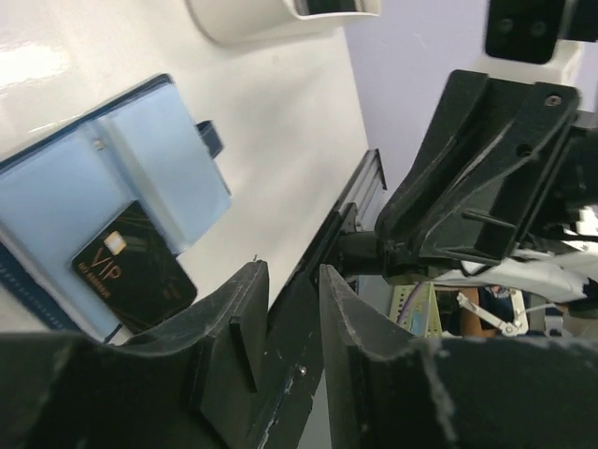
Pixel (112, 331) nearer to the lens than pixel (226, 233)? Answer yes or no. Yes.
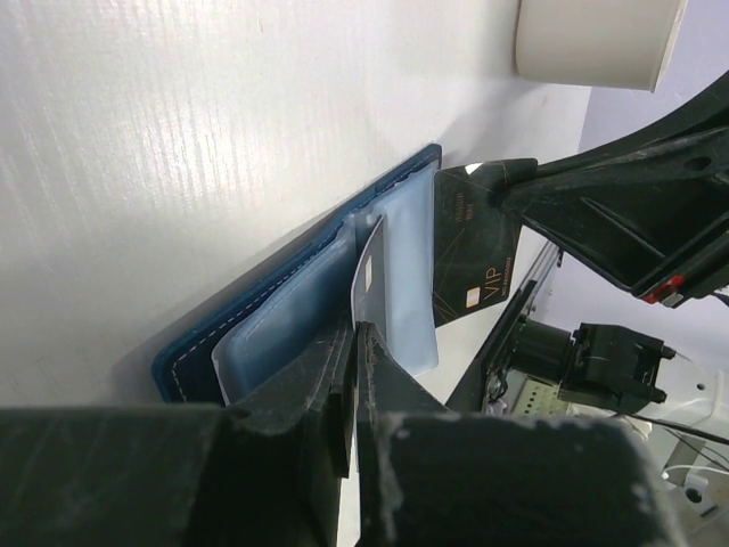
Pixel (182, 302) nearer to the lens than pixel (367, 327)? Answer yes or no. Yes.
